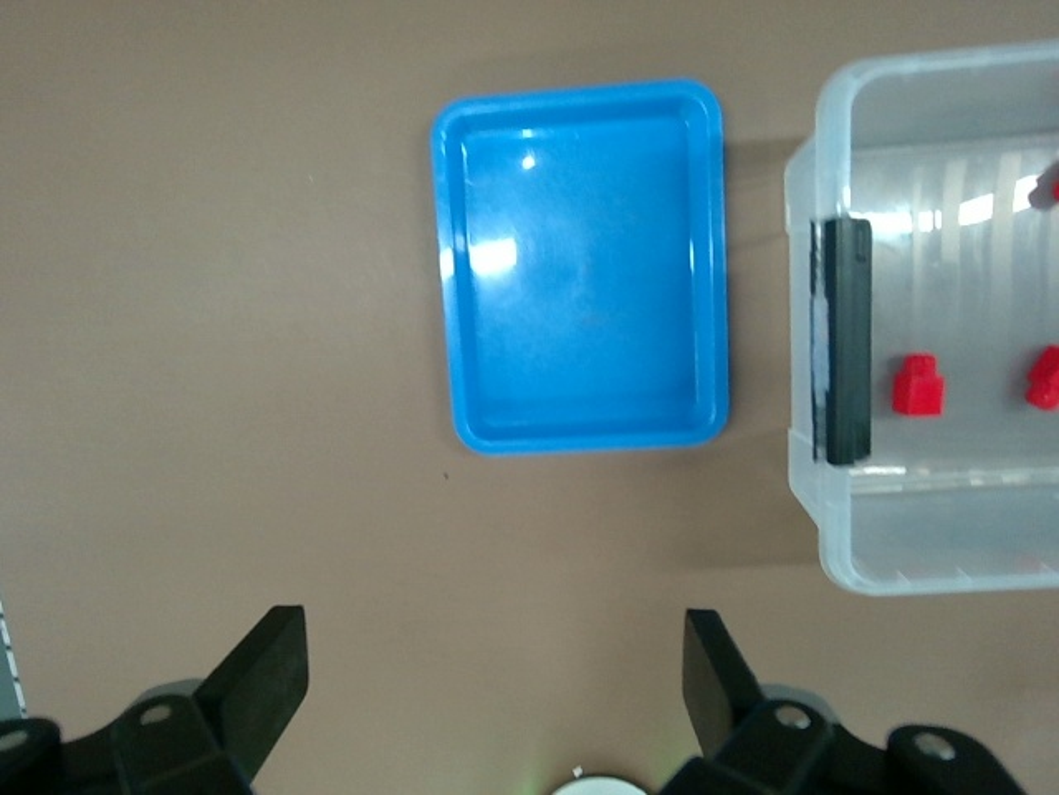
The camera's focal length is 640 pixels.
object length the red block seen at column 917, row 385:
5.9 centimeters
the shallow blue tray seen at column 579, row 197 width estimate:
26.7 centimeters
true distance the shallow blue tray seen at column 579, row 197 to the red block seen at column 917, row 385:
35.8 centimeters
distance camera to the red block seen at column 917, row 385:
58.6 centimeters
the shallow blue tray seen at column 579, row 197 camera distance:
61.3 centimeters
